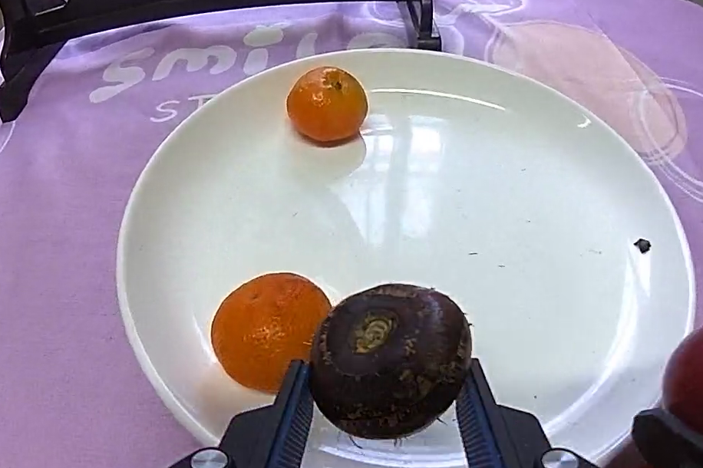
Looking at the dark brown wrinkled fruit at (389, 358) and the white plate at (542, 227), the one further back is the white plate.
